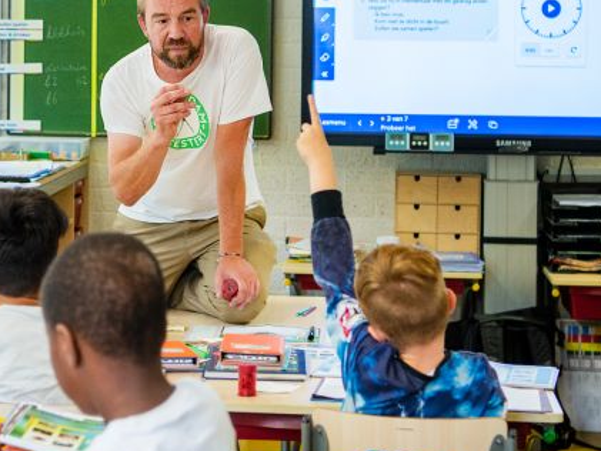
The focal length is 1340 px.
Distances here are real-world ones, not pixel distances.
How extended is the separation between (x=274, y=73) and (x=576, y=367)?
168 cm

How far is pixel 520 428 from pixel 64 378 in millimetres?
1383

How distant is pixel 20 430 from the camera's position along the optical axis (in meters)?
2.09

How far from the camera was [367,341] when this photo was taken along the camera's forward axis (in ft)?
8.80

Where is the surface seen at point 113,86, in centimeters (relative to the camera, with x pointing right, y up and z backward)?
(-56, 42, -399)

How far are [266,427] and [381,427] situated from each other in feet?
1.81

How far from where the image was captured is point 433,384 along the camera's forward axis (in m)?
2.63

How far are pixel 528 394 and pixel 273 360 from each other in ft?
1.92

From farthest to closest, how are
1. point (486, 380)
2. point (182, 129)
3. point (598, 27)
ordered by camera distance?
point (598, 27)
point (182, 129)
point (486, 380)

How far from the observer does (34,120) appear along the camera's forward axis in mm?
5589

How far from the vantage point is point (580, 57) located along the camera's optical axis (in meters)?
5.18

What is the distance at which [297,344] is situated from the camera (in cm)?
339

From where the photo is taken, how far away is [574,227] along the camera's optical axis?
5.12 meters

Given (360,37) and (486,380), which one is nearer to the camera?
(486,380)

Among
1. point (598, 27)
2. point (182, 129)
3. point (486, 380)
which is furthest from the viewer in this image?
point (598, 27)

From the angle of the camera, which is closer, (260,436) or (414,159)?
(260,436)

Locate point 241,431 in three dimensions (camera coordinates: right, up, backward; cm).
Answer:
(-13, -45, -297)

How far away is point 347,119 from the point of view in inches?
207

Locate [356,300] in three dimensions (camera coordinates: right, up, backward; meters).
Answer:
(0.12, -0.17, -2.99)

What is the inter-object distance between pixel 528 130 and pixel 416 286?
2.71 metres

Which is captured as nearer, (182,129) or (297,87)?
(182,129)

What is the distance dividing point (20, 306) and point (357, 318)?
0.74 metres

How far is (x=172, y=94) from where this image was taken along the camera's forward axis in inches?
144
